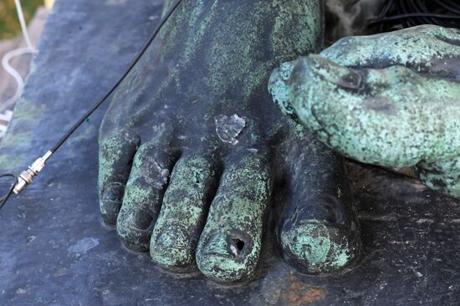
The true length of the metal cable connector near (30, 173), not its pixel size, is 1.8 in.
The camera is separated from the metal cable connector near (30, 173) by 36.4 in.
